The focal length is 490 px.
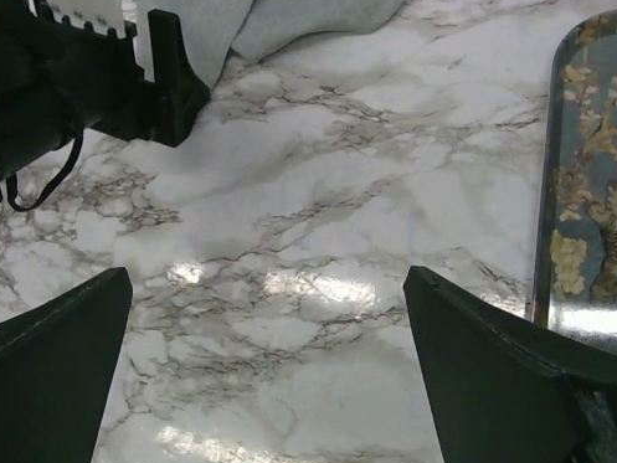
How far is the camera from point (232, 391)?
1.316ft

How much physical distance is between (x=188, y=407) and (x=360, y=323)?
164mm

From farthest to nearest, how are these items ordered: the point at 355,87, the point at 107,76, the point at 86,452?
the point at 355,87 → the point at 107,76 → the point at 86,452

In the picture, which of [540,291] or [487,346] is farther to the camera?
[540,291]

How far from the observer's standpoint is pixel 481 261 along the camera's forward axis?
36.3 cm

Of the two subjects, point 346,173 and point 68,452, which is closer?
point 68,452

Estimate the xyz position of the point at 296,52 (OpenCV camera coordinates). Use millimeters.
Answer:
(-12, -166, 447)

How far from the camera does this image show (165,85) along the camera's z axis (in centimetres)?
34.4

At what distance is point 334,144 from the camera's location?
41.7 centimetres

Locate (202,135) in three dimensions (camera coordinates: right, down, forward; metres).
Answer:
(-0.101, -0.091, 0.459)

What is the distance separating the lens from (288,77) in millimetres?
443

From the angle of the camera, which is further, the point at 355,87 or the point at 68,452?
the point at 355,87

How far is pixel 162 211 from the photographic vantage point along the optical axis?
45.6 cm

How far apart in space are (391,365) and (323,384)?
0.055 meters

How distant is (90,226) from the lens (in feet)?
1.571

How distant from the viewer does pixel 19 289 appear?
49.2cm

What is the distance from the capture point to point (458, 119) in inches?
15.30

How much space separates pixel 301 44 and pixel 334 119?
0.288ft

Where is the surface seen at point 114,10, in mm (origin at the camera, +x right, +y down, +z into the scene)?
(-124, -141, 300)

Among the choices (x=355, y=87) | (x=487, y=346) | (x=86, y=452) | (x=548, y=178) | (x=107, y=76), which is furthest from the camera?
(x=355, y=87)

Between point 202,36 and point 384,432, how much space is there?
0.384m

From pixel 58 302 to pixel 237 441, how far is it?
317 mm

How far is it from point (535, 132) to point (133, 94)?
29.9 cm
